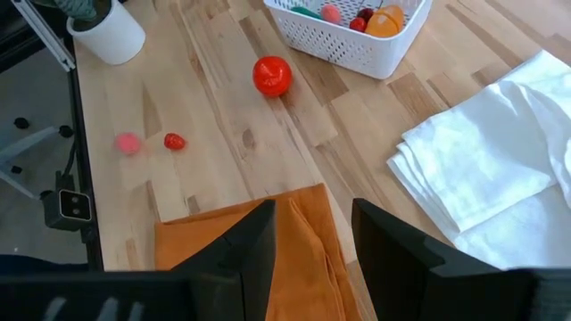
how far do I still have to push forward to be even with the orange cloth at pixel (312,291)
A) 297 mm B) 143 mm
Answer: B
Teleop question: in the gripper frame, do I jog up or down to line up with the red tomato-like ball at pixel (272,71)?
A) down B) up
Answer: B
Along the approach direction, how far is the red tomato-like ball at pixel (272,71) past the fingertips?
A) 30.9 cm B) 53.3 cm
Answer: A
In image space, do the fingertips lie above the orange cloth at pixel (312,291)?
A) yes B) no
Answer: A
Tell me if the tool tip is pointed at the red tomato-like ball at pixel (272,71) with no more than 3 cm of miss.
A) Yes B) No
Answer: B
